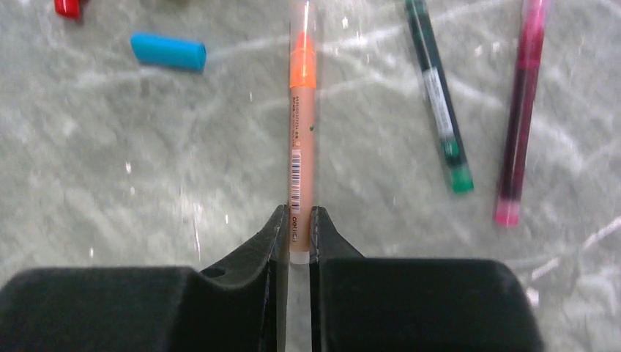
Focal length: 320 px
If we moved the green marker at (425, 45) instead of the camera, which way sideways would it need to go to be horizontally centred in the photo?
left

Keeping the green marker at (425, 45) where it is, which way must the orange marker at (302, 76) be moved to reach it, right or left?
right

